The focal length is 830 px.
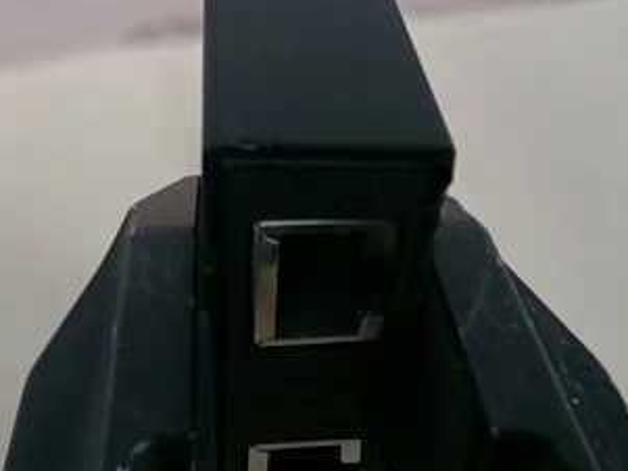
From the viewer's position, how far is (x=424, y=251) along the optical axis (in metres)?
0.069

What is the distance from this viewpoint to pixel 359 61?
70mm

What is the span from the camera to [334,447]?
0.259 ft

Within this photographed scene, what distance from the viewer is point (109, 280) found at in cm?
7.2

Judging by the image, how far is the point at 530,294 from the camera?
74mm

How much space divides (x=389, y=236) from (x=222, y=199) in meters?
0.014

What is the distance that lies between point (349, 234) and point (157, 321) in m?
0.017

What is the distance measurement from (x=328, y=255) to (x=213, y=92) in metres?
0.016

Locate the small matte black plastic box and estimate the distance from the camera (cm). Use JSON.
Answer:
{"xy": [314, 130], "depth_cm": 6.3}

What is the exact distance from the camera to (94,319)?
2.66 inches

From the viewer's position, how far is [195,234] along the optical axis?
7.6cm

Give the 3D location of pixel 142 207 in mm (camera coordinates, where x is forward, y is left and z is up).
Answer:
(81, 17, 3)

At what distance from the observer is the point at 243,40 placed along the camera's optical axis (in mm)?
72

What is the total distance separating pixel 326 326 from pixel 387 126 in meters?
0.018

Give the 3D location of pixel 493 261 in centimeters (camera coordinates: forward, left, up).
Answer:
(7.5, -1.5, -0.2)
